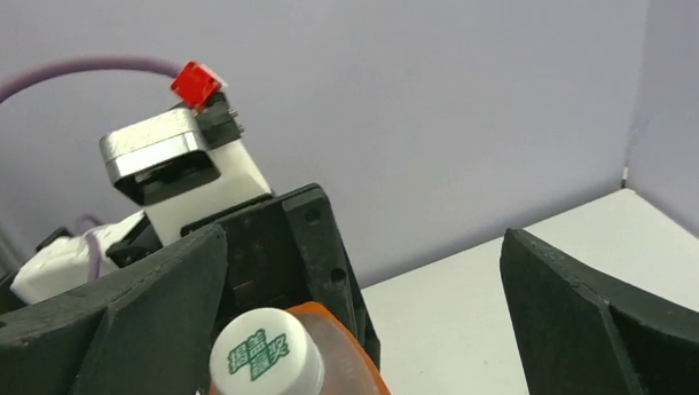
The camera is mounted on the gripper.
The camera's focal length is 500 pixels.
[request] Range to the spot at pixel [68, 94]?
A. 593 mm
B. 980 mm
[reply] A
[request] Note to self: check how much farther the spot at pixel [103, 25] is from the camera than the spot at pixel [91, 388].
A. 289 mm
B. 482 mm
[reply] B
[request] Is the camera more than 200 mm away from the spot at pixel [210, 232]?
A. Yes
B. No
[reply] B
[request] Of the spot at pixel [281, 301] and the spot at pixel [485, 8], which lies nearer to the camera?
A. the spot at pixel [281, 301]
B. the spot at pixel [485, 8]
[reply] A
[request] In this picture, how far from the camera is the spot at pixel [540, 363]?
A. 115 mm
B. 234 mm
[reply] A
